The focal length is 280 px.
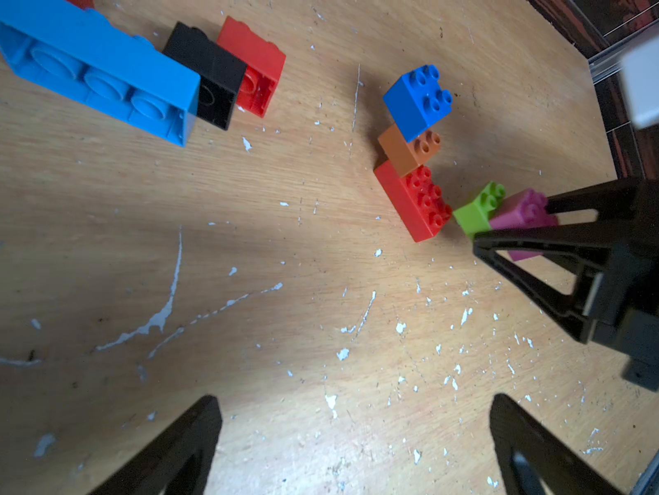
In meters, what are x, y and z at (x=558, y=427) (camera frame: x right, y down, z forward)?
(0.242, 0.177, 0.273)

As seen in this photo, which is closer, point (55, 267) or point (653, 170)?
point (55, 267)

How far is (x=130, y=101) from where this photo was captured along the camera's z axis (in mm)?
138

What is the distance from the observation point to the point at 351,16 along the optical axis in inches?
9.35

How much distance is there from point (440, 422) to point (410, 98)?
0.693 feet

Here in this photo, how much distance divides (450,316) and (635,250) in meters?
0.129

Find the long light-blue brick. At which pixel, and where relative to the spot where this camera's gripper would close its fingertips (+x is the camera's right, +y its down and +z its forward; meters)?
[89,68], offset (-0.103, -0.119, 0.025)

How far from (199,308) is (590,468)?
0.151 m

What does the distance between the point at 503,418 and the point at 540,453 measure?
0.016m

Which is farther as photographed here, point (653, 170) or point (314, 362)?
point (653, 170)

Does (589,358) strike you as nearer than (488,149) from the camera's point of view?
No

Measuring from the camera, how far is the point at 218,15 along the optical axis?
178mm

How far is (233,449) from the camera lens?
0.137 meters

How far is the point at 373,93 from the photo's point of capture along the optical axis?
0.232 metres

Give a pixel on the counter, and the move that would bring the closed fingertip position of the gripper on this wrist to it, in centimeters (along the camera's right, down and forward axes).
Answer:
(244,279), offset (-5.3, -3.5, 6.0)

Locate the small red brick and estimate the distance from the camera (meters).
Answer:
(256, 64), 0.148 meters

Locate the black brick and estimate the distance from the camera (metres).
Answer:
(210,72), 0.135 metres

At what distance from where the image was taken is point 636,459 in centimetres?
34.8

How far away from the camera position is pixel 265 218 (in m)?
0.167

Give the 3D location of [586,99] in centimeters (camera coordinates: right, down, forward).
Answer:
(54.4, -29.3, 55.0)

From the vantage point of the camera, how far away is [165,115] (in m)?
0.134
